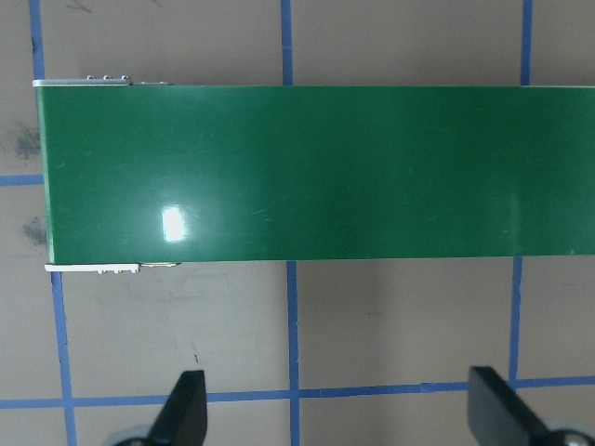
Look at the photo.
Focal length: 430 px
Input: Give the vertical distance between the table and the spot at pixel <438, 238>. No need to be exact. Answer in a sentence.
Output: It's 3 inches up.
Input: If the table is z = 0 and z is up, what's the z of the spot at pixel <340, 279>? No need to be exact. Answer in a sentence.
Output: Its height is 0 inches.
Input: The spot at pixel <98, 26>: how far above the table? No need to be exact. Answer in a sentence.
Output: Its height is 0 inches.
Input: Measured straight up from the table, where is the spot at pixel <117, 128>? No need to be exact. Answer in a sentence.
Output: Its height is 3 inches.
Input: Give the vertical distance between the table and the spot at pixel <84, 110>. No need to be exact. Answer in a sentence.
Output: Its height is 3 inches.
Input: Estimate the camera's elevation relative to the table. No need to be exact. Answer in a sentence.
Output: The camera is at 17 inches.
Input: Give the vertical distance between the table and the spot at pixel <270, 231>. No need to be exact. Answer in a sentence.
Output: It's 3 inches up.
